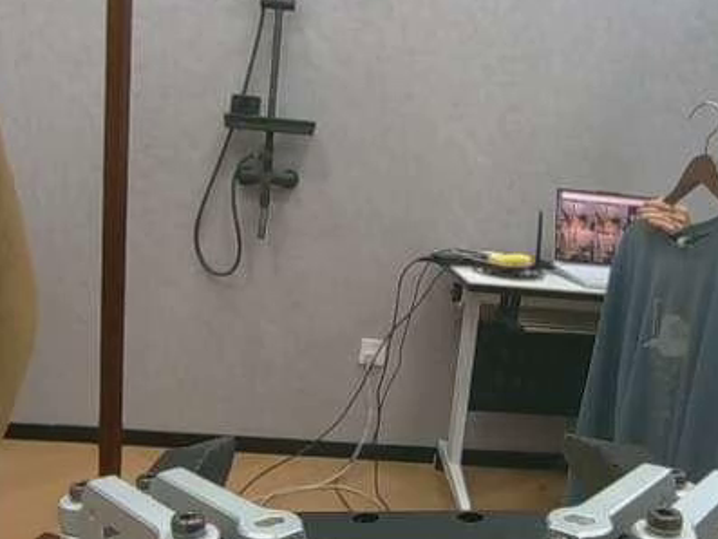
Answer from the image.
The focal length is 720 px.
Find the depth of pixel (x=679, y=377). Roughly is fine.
about 117 cm
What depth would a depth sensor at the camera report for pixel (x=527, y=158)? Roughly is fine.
about 233 cm
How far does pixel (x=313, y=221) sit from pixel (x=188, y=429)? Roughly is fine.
about 82 cm
